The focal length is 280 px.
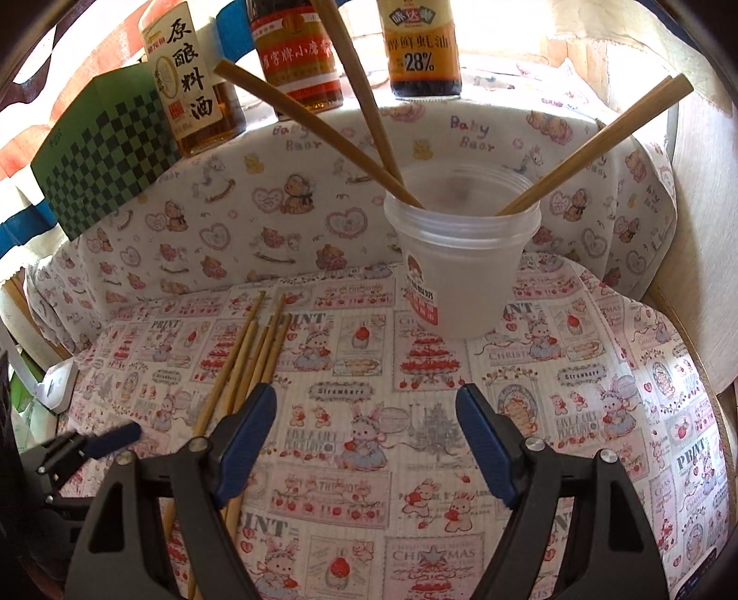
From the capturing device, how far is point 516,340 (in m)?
0.189

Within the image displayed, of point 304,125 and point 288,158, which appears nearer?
point 304,125

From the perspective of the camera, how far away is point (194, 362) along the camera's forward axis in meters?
0.223

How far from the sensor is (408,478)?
13.9 centimetres

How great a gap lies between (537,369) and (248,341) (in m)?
0.226

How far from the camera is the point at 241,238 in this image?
0.246 meters

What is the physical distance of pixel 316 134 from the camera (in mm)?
100

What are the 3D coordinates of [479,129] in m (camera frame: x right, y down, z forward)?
(0.084, -0.136, 0.166)

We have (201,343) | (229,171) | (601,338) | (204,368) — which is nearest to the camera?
(601,338)

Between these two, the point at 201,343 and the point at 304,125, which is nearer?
the point at 304,125

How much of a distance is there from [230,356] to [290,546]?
0.156 metres

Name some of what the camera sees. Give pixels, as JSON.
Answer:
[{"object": "clear plastic cup", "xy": [461, 259]}, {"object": "green checkered box", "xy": [102, 153]}]

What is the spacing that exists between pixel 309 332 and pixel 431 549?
181 millimetres

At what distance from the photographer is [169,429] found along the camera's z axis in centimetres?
17.7

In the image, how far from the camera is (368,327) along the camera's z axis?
220 mm

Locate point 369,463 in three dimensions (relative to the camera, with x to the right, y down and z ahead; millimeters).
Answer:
(2, 89, 150)

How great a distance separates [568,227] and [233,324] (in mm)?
347

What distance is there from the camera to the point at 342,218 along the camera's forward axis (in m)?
0.235
